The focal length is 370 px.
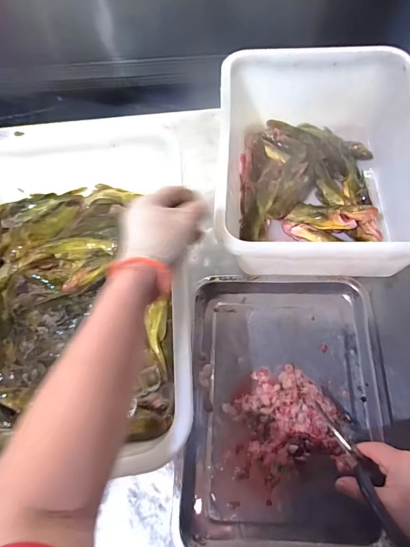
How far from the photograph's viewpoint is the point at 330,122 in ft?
2.18

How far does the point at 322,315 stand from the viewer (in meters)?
0.52

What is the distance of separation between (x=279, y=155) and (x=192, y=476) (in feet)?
1.68

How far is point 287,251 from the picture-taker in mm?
443

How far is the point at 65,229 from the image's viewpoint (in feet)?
1.93

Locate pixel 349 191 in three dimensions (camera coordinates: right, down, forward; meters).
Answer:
(0.236, -0.133, 0.589)

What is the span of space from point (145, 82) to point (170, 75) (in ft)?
0.47

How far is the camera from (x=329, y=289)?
1.740 ft

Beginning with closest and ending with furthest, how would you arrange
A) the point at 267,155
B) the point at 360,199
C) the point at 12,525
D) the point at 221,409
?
1. the point at 12,525
2. the point at 221,409
3. the point at 360,199
4. the point at 267,155

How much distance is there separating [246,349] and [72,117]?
72.72 inches

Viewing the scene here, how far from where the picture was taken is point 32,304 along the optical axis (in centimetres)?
52.8

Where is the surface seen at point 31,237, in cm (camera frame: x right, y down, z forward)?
(-26.8, -5.6, 57.6)

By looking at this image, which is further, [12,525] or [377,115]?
[377,115]

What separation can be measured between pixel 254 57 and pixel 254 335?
0.45 m

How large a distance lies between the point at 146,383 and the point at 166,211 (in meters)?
0.23

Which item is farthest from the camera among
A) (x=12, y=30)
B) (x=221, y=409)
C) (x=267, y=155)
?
(x=12, y=30)

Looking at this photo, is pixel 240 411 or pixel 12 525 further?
pixel 240 411

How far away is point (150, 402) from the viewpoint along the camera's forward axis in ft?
1.52

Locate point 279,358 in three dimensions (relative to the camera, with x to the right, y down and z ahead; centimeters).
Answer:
(10.4, 11.8, 50.5)

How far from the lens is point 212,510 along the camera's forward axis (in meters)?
0.43

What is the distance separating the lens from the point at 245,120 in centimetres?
66.9

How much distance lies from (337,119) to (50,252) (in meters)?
0.54

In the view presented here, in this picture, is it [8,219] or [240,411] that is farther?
[8,219]
